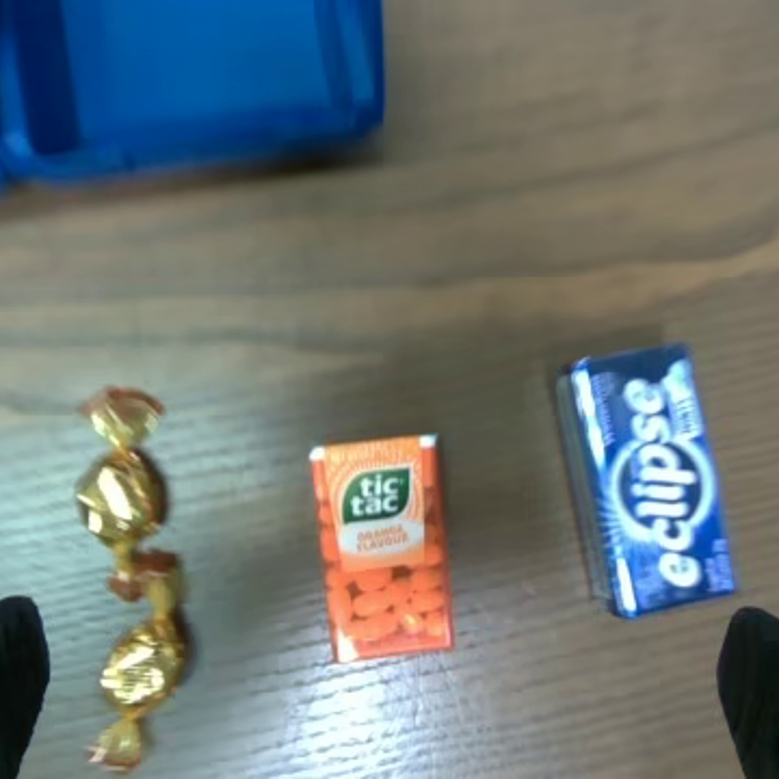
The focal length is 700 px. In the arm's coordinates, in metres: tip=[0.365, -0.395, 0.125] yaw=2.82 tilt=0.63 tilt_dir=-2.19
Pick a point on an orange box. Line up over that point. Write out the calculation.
Orange box: pixel (384, 548)
Going straight down, the gripper lands at: (310, 554)
Offset right in the image ≈ 0.021 m
Offset up in the image ≈ 0.004 m
Image right, in the arm's axes = (cos(yaw), sin(yaw)) = (cos(2.82), sin(2.82)) = (-0.949, 0.316)
Image up, in the arm's axes = (-sin(yaw), cos(yaw)) = (-0.316, -0.949)
Move = offset right × image right + offset up × image up = 0.021 × (-0.949, 0.316) + 0.004 × (-0.316, -0.949) = (-0.021, 0.003) m
Target = tip + move = (0.365, -0.395) + (-0.021, 0.003) = (0.344, -0.392) m
Distance to move = √((-0.021)² + 0.003²) = 0.021 m
Lined up before the move (within 0.02 m)? 0.021 ≥ 0.02, so no
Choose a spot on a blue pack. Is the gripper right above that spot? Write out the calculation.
Blue pack: pixel (650, 513)
Going straight down, the gripper lands at: (310, 554)
Offset right in the image ≈ 0.099 m
Offset up in the image ≈ 0.015 m
Image right, in the arm's axes = (cos(yaw), sin(yaw)) = (cos(2.82), sin(2.82)) = (-0.949, 0.316)
Image up, in the arm's axes = (-sin(yaw), cos(yaw)) = (-0.316, -0.949)
Move = offset right × image right + offset up × image up = 0.099 × (-0.949, 0.316) + 0.015 × (-0.316, -0.949) = (-0.099, 0.017) m
Target = tip + move = (0.365, -0.395) + (-0.099, 0.017) = (0.266, -0.378) m
Distance to move = √((-0.099)² + 0.017²) = 0.100 m
Lined up (within 0.02 m)? 0.100 ≥ 0.02, so no
